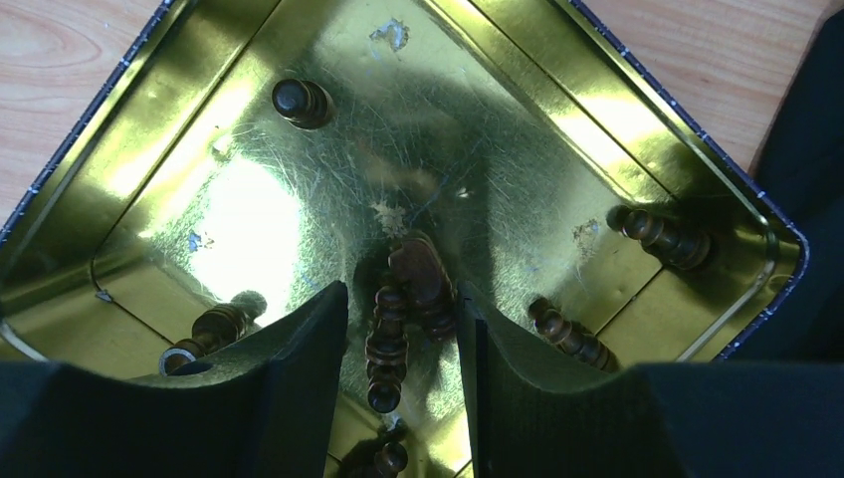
Is the gold tin at 249,199 still farther away than 2cm along the line the tool tip is pointing?
A. Yes B. No
A
If the jaws kept going straight ahead, would they pass within 3cm of the gold tin at 249,199?
A. Yes B. No
B
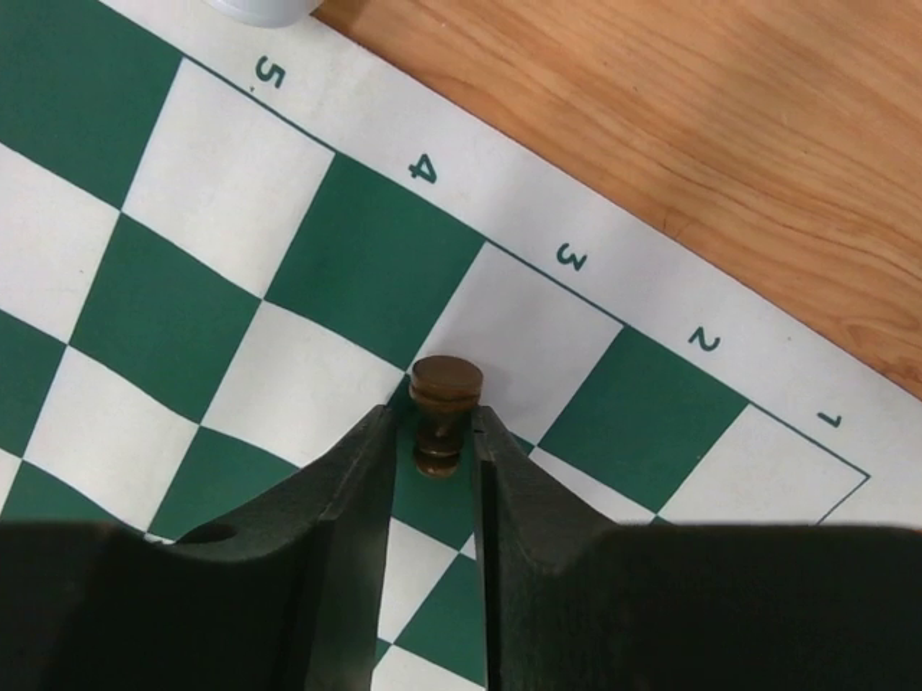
Is the board at 212,187 still farther away than 6cm along the line the tool tip is pointing?
A. No B. Yes
A
